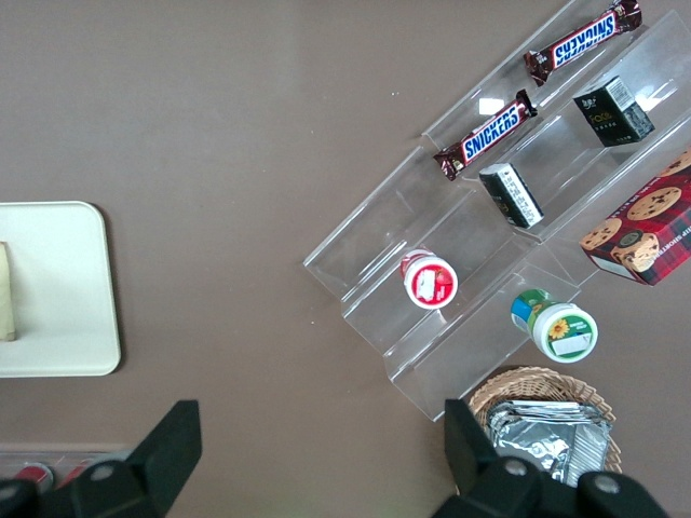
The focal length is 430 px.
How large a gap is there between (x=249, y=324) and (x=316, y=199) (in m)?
0.204

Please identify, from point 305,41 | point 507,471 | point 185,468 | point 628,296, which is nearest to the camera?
point 507,471

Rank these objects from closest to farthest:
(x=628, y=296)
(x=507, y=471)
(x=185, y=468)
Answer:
(x=507, y=471) < (x=185, y=468) < (x=628, y=296)

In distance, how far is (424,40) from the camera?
55.4cm

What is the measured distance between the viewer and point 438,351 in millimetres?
530

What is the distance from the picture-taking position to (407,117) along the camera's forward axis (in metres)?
0.568

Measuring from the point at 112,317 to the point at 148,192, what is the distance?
0.188 meters

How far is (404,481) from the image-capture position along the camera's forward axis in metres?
0.659

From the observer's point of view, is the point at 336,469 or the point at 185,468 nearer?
the point at 185,468

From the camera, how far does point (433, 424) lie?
2.188ft

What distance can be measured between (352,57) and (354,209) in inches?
7.73

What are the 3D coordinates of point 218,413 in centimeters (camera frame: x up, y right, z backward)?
(-23.5, -19.8, -63.8)

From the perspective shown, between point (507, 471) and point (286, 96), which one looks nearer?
point (507, 471)

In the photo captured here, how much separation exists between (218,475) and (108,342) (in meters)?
0.258

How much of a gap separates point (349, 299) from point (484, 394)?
0.760 ft

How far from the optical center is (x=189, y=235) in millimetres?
597

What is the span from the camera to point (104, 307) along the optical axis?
0.613 meters

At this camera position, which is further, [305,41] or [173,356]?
[173,356]

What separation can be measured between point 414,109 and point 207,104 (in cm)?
27.2

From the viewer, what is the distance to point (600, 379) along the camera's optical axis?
63.0cm

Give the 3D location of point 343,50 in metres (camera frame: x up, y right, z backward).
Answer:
(0.266, -0.011, -0.555)

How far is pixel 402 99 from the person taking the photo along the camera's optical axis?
22.25 inches

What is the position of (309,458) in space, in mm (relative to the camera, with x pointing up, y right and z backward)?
(-307, -65, -652)
